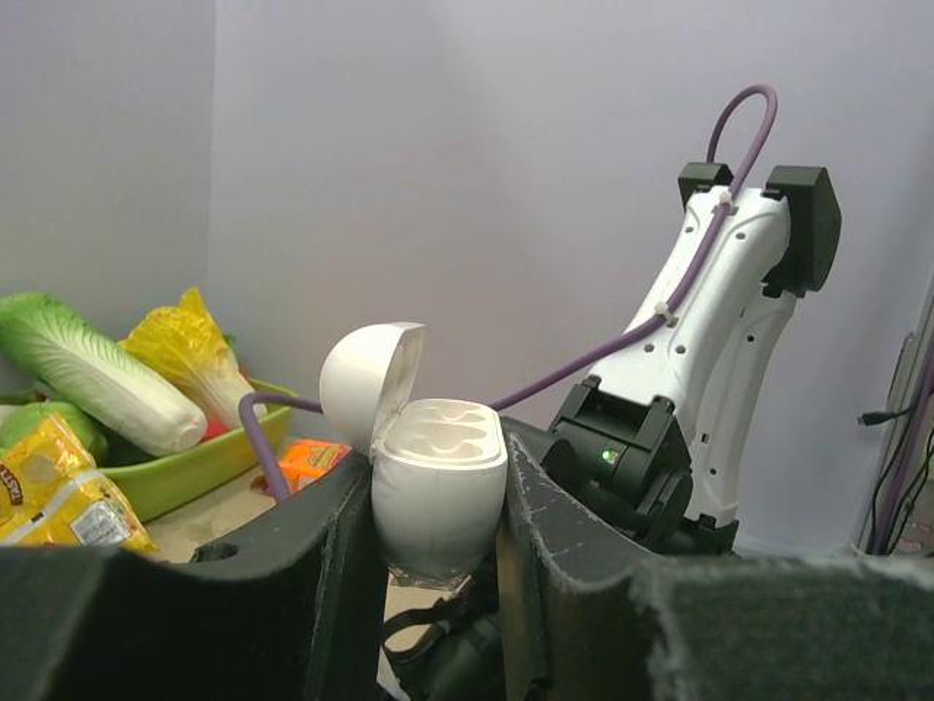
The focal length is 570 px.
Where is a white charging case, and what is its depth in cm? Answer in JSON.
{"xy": [435, 451], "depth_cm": 11.7}
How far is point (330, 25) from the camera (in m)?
0.809
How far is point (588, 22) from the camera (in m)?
0.706
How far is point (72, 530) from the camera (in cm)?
49.4
